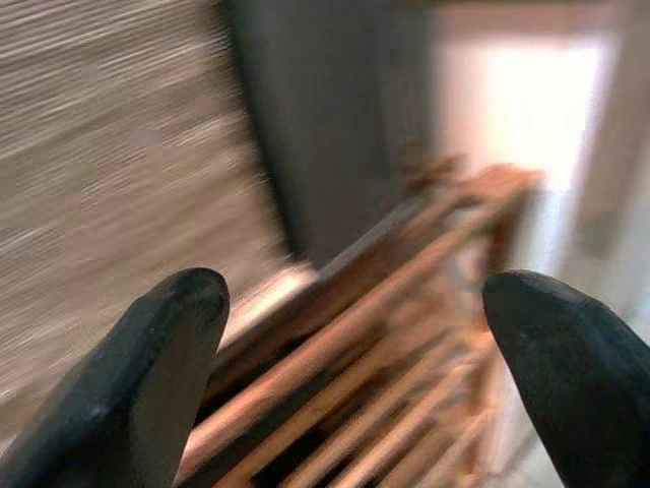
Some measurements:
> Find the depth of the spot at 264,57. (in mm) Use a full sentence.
Seen from the camera, the spot at 264,57 lies at a depth of 186 mm.
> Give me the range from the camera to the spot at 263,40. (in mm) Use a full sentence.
The range from the camera to the spot at 263,40 is 183 mm.
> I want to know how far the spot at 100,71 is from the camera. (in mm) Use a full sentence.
Along the camera's viewing axis, the spot at 100,71 is 145 mm out.
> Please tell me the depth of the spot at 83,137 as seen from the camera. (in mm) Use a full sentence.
From where the picture was taken, the spot at 83,137 is about 150 mm away.
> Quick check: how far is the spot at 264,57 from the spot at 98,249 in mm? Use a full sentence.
The distance of the spot at 264,57 from the spot at 98,249 is about 110 mm.
